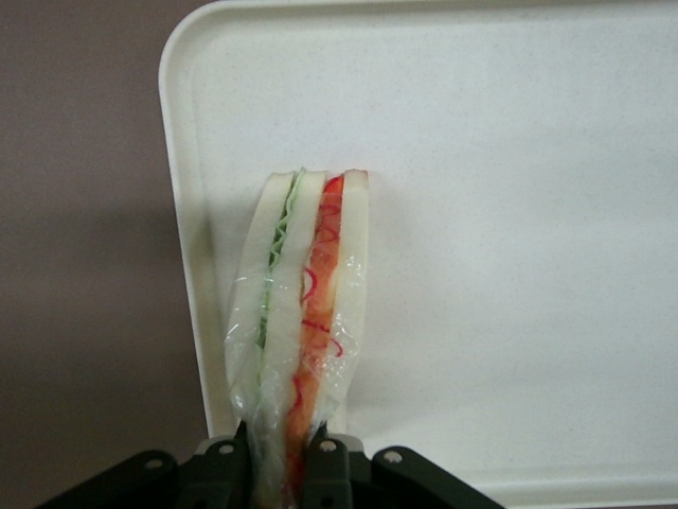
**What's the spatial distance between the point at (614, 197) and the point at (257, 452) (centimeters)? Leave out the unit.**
20

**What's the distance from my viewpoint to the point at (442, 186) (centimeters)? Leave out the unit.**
20

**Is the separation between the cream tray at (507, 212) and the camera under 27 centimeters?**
yes

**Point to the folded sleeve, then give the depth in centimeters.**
not in the image

